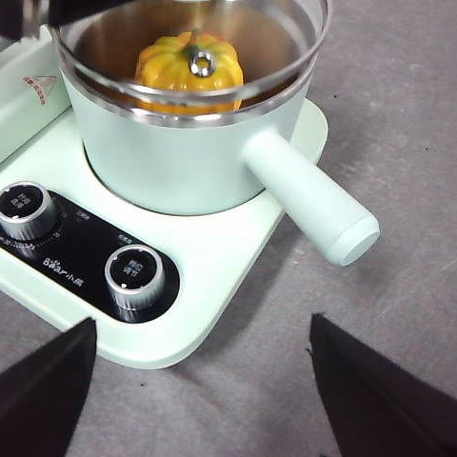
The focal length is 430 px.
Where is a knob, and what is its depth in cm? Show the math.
Location: (24, 207)
Edges: (9, 186), (42, 236)
Span in the image = sqrt((42 - 9)**2 + (236 - 186)**2) = 60 px
Actual span ~ 3.7 cm
Distance = focal length * actual span / span in the image = 430 * 3.7 / 60 = 26.5 cm
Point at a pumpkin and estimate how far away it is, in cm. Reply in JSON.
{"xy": [190, 61], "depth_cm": 29.9}
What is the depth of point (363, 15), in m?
0.538
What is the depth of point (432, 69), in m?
0.481
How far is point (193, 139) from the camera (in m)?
0.230
